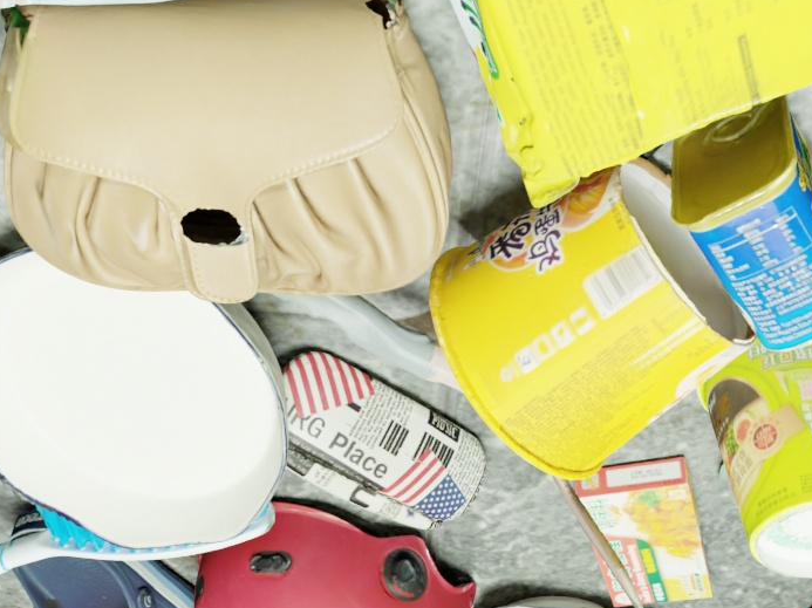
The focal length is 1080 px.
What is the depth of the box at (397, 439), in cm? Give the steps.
Opposite edges: (283, 373), (480, 483)
True size ≈ 14.7 cm
Size in pixels = √((480 - 283)² + (483 - 373)²) = 226 px
Distance = focal length × true size / size in pixels = 1080 × 14.7 / 226 = 70.2 cm
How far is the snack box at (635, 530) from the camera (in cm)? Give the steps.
Opposite edges: (625, 463), (651, 604)
True size ≈ 10.5 cm
Size in pixels = √((651 - 625)² + (604 - 463)²) = 143 px
Distance = focal length × true size / size in pixels = 1080 × 10.5 / 143 = 79.3 cm
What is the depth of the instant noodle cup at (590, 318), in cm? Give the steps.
Opposite edges: (462, 392), (708, 262)
True size ≈ 13.7 cm
Size in pixels = √((708 - 462)² + (392 - 262)²) = 278 px
Distance = focal length × true size / size in pixels = 1080 × 13.7 / 278 = 53.2 cm
